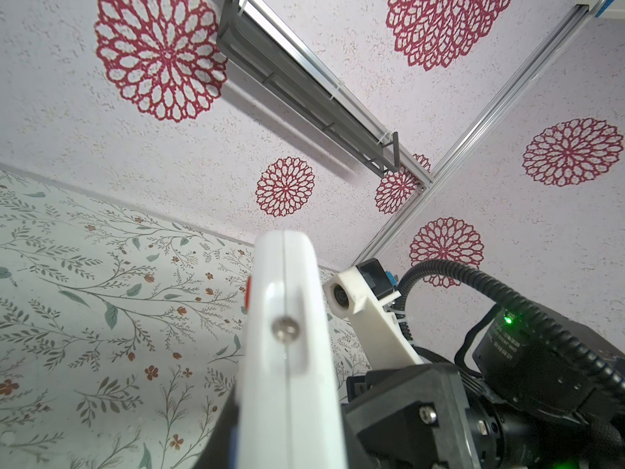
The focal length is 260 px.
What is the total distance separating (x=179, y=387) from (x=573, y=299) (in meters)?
0.82

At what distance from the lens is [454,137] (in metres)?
0.86

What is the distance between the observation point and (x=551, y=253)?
0.70 meters

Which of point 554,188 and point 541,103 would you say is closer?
point 554,188

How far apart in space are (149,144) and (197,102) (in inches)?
4.90

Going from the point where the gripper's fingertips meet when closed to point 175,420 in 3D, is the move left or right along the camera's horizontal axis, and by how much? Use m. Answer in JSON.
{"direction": "left", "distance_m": 0.148}

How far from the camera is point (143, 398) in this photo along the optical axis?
282 mm

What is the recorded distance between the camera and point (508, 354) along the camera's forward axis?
19.0cm

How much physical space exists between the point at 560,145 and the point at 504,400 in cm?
78.4

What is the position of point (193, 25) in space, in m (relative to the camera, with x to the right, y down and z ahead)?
(-0.207, -0.336, 0.428)

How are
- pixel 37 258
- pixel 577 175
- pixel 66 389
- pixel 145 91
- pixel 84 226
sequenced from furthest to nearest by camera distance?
pixel 577 175 → pixel 145 91 → pixel 84 226 → pixel 37 258 → pixel 66 389

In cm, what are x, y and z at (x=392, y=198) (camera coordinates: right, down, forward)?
(26.2, -11.4, 92.0)

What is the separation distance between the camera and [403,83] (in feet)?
2.20

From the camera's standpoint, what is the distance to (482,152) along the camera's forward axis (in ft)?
2.77

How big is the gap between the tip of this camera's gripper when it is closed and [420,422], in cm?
8.8

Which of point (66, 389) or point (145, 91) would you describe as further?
point (145, 91)

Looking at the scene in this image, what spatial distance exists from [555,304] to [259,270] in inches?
32.96

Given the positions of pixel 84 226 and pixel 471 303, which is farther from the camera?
pixel 471 303

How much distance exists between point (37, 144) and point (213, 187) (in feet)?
1.03

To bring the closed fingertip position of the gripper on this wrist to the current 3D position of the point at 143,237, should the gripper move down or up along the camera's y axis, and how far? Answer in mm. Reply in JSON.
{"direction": "up", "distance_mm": 44}

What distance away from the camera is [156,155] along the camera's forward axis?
0.51 m

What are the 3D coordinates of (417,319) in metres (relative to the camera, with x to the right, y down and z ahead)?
(0.323, 0.251, 0.869)

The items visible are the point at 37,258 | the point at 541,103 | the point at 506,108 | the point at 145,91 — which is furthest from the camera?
the point at 506,108

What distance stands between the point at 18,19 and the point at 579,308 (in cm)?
113.7

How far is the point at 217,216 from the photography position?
65.8 cm

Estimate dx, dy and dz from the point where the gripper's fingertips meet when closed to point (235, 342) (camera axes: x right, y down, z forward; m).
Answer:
(-0.120, 0.118, 0.333)

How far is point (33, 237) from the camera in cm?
32.3
